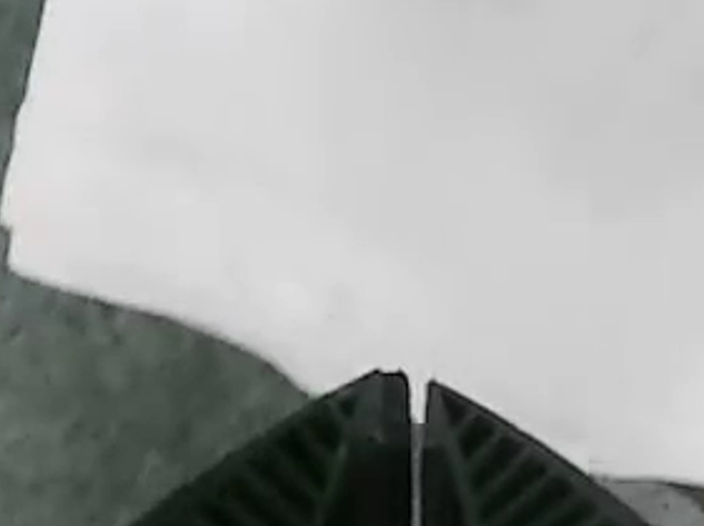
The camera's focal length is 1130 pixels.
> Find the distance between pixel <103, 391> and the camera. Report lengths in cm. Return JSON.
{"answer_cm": 24.7}
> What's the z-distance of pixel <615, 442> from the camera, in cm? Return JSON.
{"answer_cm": 16.4}
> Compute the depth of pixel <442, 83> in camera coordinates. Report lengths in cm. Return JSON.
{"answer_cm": 16.3}
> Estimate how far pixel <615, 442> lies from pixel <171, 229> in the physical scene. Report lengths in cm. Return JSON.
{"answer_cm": 7.2}
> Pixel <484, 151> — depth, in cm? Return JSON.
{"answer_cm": 16.4}
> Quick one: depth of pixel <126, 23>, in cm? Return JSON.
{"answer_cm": 16.8}
